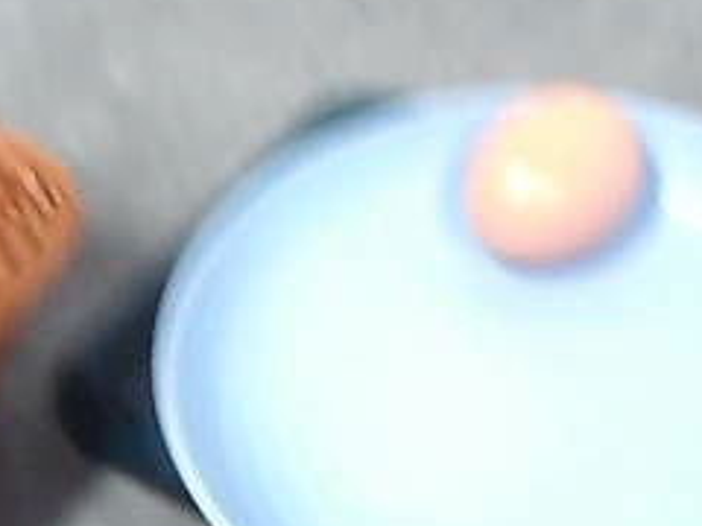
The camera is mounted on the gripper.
**Question:** If the camera swivels sideways, in which direction, left or right, does the egg seen at column 557, row 168 get centred before it is lost?
**Answer:** right

**Question:** Seen through the front of a slide of this image, which side holds the plate seen at column 642, row 466, right or left?
**Answer:** right

**Question:** Where, left or right, would the plate seen at column 642, row 466 be in a left-right mirrored copy of the picture?
**Answer:** left

